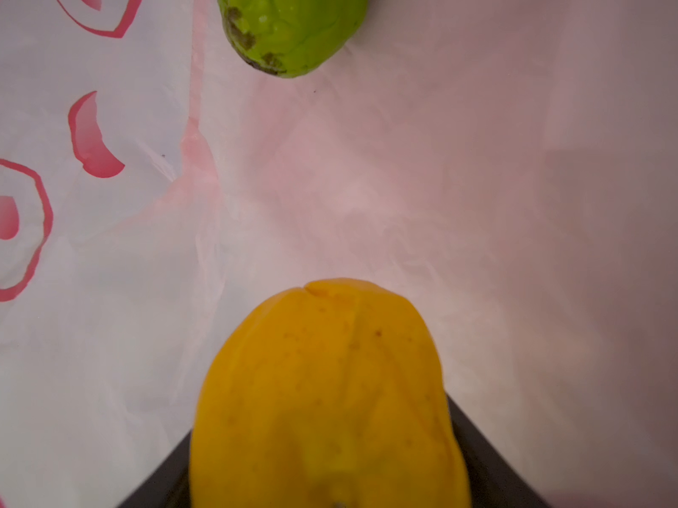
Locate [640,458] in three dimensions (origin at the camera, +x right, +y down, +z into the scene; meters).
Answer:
(0.111, 0.071, 0.112)

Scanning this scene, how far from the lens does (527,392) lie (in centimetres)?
14.1

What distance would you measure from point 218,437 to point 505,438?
0.163 meters

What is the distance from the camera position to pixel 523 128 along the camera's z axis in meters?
0.101

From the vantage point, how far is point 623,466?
4.64 inches

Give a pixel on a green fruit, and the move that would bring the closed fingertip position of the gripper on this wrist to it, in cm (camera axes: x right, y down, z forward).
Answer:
(292, 35), offset (-1.4, -12.5, 0.9)

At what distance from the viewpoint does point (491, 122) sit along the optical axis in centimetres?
10.7

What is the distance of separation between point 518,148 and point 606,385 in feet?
0.297

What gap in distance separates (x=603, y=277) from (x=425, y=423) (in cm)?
8.4

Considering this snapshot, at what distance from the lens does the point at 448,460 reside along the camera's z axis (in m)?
0.064

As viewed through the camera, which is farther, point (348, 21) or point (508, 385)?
point (508, 385)

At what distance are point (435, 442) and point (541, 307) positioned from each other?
86 mm

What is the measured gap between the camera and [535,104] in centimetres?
9.6

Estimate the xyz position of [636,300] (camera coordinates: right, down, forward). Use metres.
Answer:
(0.097, 0.014, 0.096)

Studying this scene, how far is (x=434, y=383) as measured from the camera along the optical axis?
0.074 m

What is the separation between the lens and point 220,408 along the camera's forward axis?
66 mm

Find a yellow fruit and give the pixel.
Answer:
(328, 396)

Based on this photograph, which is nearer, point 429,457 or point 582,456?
point 429,457

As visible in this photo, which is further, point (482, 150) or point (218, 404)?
point (482, 150)
